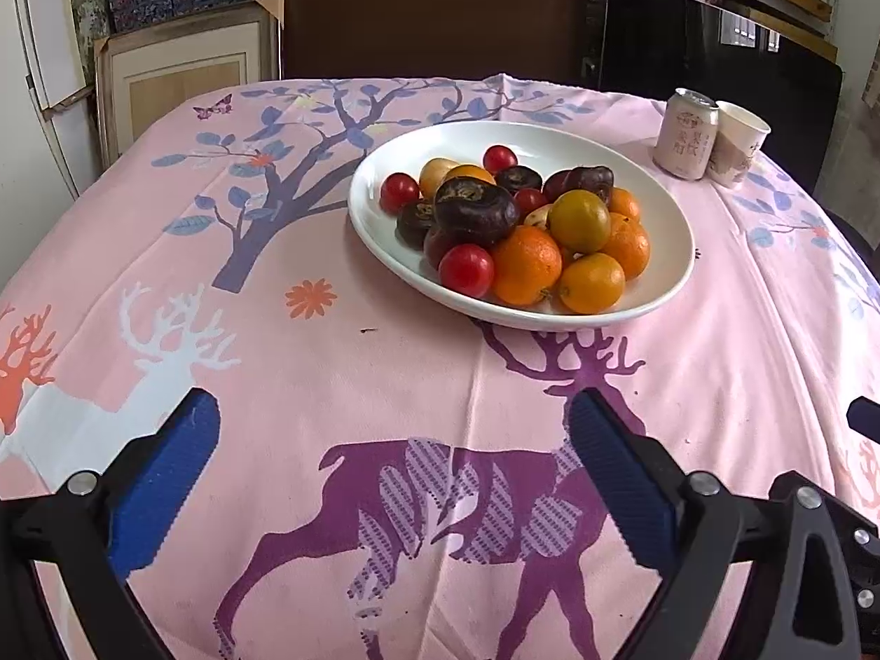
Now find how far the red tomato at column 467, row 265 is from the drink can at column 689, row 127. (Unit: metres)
0.334 m
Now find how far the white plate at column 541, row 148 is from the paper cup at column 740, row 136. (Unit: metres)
0.236 m
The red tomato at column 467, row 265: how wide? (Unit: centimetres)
2.8 cm
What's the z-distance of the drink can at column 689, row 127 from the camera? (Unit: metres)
0.350 m
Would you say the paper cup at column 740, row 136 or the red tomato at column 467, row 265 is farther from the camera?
the paper cup
